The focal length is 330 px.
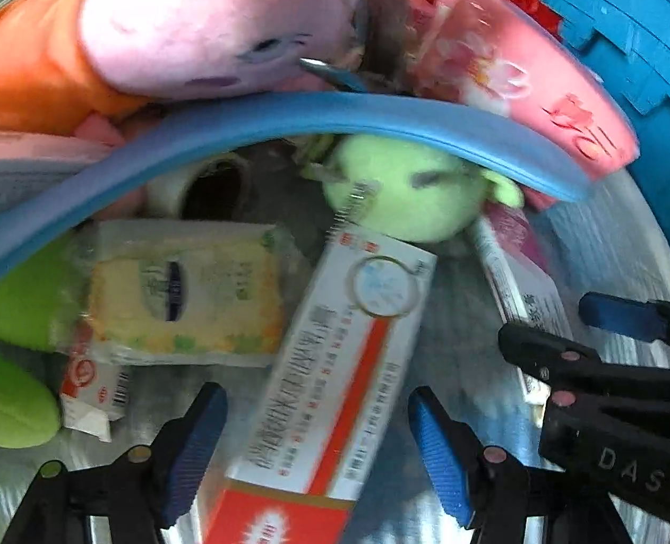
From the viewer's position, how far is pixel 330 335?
0.104 m

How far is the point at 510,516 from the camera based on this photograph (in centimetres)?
4.8

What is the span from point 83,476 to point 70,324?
5.8cm

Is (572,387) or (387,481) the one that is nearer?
(572,387)

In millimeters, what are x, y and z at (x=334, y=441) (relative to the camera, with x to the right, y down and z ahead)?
(0, 51, 89)

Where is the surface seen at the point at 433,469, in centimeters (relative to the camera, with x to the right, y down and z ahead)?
(3.2, 6.0, 8.5)

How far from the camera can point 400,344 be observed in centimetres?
10.5

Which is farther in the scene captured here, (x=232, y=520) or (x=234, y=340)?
(x=234, y=340)

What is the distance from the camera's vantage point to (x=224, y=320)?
0.345ft

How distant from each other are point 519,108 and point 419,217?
7.7cm

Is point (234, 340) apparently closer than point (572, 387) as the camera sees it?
No

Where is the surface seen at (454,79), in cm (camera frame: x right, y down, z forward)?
(5.6, -9.0, 12.4)

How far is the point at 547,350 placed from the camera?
0.089m

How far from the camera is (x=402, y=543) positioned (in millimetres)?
88

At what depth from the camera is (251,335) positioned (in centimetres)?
10.9

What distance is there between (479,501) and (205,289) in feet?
0.343

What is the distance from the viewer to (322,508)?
79 millimetres

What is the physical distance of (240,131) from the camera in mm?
89

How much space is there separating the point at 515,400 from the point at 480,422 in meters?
0.020

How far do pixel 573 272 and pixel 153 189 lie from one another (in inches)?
8.23

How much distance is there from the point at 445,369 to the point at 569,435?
0.060m
